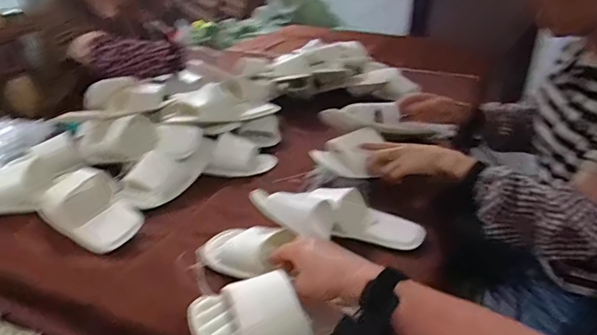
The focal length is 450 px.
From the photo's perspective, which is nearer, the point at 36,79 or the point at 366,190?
the point at 366,190

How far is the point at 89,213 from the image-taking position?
72.1cm

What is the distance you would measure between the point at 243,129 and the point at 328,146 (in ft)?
0.640

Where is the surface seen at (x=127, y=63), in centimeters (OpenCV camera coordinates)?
(-44.7, -27.4, 117.3)

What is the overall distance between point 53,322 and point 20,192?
260 millimetres

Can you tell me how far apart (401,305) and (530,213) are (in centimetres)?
36.2

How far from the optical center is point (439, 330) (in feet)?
1.420

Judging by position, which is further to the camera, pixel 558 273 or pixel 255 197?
pixel 558 273

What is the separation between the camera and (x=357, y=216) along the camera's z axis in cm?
71.6

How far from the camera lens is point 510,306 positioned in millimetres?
822

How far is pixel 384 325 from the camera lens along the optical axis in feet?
1.585

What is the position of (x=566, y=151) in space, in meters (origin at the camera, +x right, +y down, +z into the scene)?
(0.444, -0.026, 0.742)

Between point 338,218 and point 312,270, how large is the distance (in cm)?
20.3

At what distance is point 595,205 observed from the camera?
67.3 cm

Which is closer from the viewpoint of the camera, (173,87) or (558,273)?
(558,273)

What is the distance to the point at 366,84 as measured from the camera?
48.53 inches

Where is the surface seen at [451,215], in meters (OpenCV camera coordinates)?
(0.269, 0.084, 0.789)

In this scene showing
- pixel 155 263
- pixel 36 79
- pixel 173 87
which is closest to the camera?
pixel 155 263

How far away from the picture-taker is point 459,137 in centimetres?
104.8

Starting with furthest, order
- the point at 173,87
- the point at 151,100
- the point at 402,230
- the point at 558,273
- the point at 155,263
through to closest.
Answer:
the point at 173,87, the point at 151,100, the point at 558,273, the point at 402,230, the point at 155,263

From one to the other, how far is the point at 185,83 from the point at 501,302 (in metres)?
0.966

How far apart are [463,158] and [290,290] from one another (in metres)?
0.397

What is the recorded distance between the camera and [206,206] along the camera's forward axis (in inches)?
29.85
